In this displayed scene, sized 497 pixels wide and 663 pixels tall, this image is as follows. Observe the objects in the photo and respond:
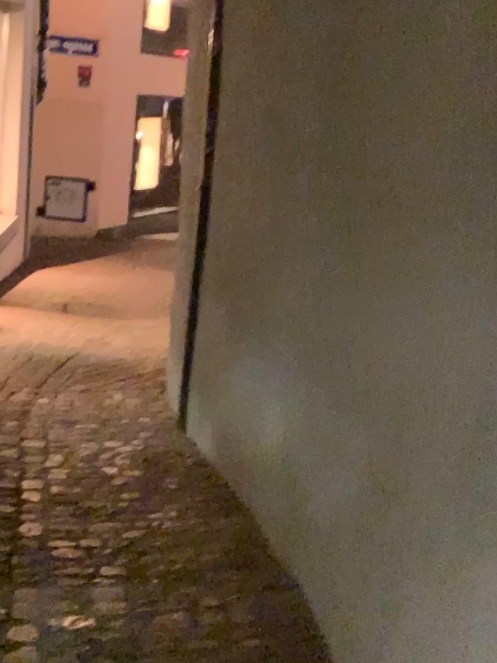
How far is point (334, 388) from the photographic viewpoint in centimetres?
298

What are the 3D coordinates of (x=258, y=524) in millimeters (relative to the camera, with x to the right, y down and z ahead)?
(36, 659, 3652)

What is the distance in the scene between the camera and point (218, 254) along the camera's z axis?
15.0 feet

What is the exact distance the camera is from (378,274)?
2690 millimetres

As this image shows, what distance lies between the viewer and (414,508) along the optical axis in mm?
2373

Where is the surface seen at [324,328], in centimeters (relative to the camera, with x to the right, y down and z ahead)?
(22, -1, 311)

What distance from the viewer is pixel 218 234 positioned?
4.59 meters

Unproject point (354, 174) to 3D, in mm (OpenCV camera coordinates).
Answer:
(288, -429, 2886)

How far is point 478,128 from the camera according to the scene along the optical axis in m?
2.14

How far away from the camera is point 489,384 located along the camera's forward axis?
207 cm

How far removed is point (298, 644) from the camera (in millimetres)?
2782

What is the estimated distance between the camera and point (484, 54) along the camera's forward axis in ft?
6.99
